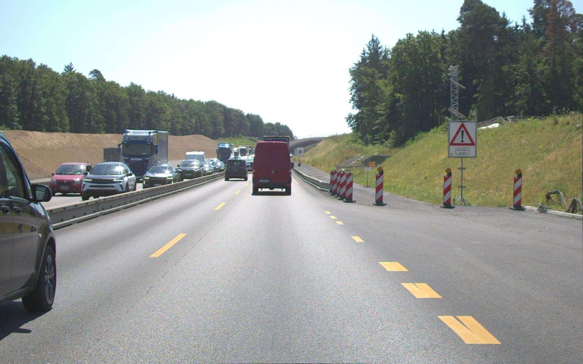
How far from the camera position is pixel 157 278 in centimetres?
1389

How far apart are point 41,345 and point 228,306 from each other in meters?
2.83

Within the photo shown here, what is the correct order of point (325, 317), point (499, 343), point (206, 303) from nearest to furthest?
point (499, 343) → point (325, 317) → point (206, 303)

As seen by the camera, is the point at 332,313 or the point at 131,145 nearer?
the point at 332,313

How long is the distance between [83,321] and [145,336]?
1.01 metres

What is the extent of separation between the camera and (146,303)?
1143cm

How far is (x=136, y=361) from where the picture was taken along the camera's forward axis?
8039 mm

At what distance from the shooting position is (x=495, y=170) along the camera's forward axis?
55.2m

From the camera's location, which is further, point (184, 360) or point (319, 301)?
point (319, 301)

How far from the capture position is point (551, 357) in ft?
27.5

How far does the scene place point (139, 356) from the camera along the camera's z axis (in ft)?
27.3

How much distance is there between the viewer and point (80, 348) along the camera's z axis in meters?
8.58

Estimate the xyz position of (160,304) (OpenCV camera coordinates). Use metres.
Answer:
(-1.41, 1.37, 11.35)

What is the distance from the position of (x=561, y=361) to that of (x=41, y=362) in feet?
13.4

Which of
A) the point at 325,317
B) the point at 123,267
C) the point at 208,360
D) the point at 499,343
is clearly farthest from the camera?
the point at 123,267

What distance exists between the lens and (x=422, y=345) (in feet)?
29.3

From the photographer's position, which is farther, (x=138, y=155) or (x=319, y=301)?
(x=138, y=155)

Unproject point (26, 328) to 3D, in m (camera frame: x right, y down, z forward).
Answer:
(-2.42, 1.38, 9.58)

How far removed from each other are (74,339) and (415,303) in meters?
4.06

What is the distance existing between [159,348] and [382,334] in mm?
2079

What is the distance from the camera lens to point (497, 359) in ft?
27.1

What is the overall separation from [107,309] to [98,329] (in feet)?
4.26

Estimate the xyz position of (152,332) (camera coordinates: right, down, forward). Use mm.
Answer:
(-1245, 1393, 9461)
